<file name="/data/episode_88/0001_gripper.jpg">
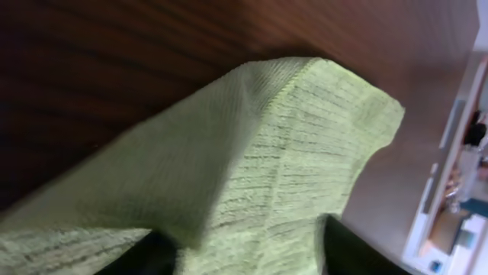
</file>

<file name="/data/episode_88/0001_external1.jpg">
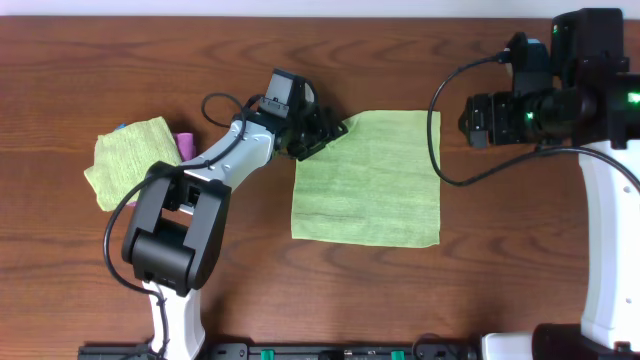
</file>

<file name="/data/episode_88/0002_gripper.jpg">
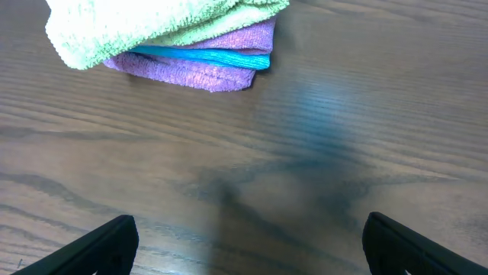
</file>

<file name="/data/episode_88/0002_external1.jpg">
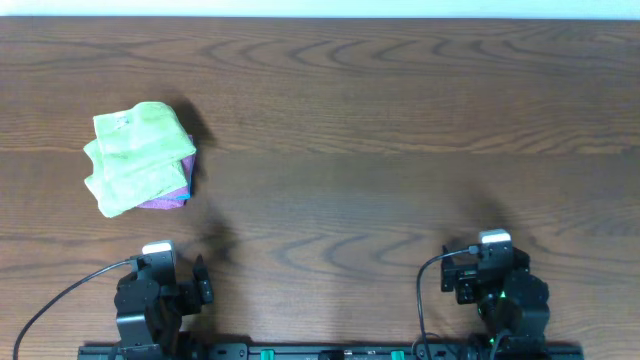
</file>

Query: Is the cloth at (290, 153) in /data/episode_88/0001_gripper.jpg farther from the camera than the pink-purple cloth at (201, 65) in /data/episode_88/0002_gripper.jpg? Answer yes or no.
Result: no
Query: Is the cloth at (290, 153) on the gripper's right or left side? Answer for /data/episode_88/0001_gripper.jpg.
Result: right
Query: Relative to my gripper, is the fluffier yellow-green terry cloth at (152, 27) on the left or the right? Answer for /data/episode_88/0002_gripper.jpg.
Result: left
